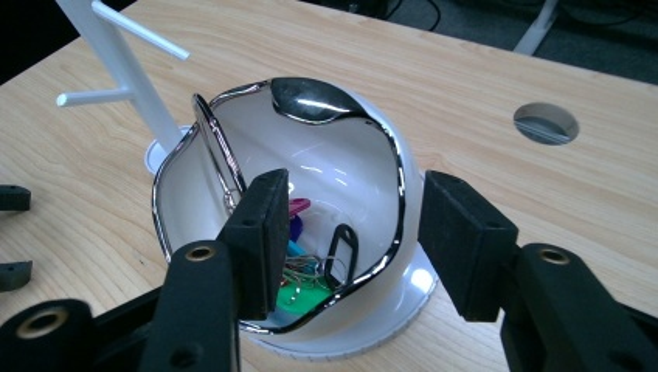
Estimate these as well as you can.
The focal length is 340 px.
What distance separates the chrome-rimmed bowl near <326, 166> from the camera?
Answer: 21.0 centimeters
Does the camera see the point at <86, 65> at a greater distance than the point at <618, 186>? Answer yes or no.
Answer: yes
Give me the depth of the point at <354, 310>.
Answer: 14.0 centimeters
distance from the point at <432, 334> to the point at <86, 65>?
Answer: 46.6 centimeters
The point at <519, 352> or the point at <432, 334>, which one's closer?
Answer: the point at <519, 352>
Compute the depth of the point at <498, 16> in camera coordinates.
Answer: 146.1 centimeters
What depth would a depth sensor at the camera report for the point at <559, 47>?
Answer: 131.7 centimeters
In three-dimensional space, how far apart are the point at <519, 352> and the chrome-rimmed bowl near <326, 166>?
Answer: 15.5 centimeters
